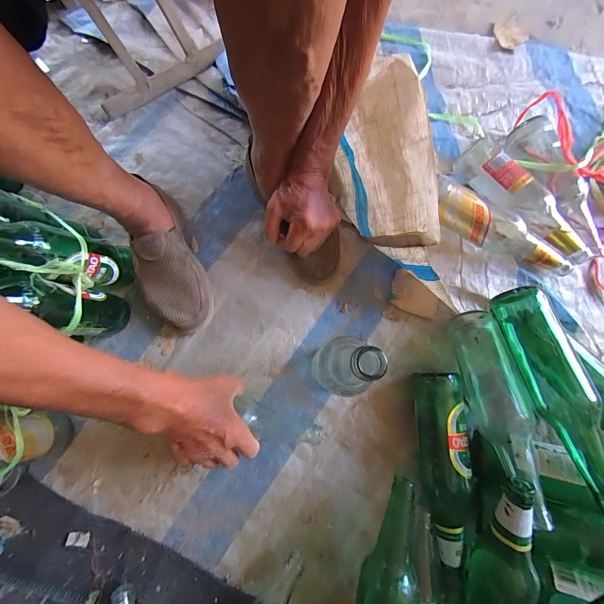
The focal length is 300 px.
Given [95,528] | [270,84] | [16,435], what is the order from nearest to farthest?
1. [270,84]
2. [16,435]
3. [95,528]

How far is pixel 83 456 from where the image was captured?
1.536 feet

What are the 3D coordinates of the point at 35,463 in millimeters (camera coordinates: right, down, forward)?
(-424, 257, 470)

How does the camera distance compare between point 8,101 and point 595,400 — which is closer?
point 8,101

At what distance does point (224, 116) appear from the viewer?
0.600 metres

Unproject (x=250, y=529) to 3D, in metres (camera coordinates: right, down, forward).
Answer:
(-0.077, 0.342, 0.442)

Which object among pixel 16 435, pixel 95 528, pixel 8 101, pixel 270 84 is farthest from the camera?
pixel 95 528

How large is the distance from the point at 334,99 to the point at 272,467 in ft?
1.681

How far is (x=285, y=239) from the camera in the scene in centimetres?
45.3

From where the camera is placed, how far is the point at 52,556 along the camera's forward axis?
440 millimetres

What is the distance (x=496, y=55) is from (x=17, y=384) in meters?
0.978

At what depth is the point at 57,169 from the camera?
0.302 metres

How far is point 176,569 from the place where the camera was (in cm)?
43.5

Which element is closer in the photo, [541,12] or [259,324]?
[259,324]

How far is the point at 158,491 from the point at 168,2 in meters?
0.855

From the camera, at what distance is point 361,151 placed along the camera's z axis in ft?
1.438

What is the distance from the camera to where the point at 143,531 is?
0.449 metres

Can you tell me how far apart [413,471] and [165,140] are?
734 millimetres

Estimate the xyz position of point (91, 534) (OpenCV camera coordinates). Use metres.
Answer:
(-0.318, 0.351, 0.446)

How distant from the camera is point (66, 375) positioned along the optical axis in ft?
0.803

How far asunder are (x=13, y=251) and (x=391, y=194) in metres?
0.471

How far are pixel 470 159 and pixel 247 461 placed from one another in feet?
2.169

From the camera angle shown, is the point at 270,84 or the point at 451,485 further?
the point at 451,485
